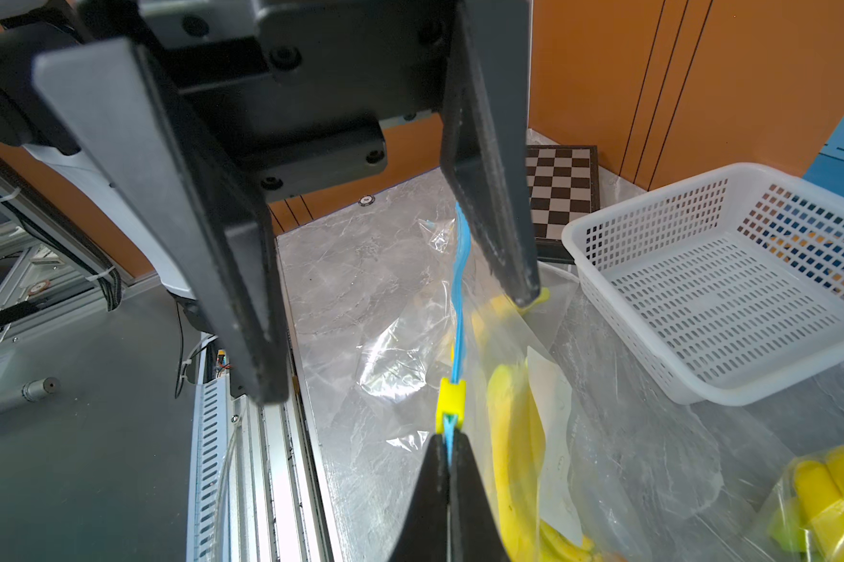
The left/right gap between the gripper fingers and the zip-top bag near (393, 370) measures 0.09m to the left.
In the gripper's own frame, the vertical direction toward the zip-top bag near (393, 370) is down.
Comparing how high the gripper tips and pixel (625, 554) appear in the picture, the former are higher.
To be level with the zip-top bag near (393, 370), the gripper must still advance 0.29m.
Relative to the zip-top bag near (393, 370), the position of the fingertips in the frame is lower.
